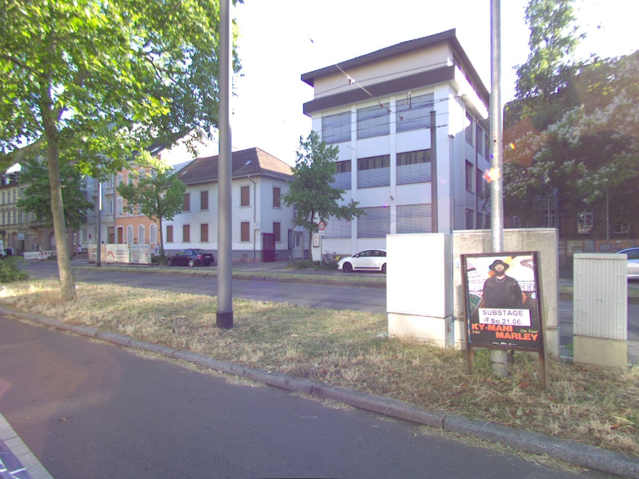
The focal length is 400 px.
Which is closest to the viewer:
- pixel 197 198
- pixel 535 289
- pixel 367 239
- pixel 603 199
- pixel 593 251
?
pixel 535 289

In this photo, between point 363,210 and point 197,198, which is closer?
point 363,210

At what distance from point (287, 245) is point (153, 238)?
16.7m

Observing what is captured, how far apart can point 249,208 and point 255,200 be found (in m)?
0.90

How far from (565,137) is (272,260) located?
24.3 metres

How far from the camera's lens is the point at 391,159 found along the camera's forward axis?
29.1m

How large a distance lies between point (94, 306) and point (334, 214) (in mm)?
19352

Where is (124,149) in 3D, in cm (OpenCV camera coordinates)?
(-383, -173, 767)

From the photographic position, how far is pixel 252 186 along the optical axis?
1434 inches

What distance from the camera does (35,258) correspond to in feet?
171

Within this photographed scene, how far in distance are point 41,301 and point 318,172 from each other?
18.5 meters

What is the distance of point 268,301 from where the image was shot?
11.3 metres

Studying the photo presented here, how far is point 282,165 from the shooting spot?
42974 millimetres

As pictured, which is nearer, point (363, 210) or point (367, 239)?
point (363, 210)

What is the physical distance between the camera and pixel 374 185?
30.1 meters

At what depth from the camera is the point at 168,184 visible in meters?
36.6

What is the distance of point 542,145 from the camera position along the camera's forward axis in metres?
21.8

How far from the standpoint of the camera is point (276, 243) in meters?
37.8

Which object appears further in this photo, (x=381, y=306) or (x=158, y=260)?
(x=158, y=260)

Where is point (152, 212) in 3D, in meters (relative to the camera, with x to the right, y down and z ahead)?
(-16.34, -2.56, 38.32)

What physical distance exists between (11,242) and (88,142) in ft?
252

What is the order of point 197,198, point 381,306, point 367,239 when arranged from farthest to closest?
1. point 197,198
2. point 367,239
3. point 381,306

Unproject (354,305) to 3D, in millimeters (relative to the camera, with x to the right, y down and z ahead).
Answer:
(920, 1693, 10517)
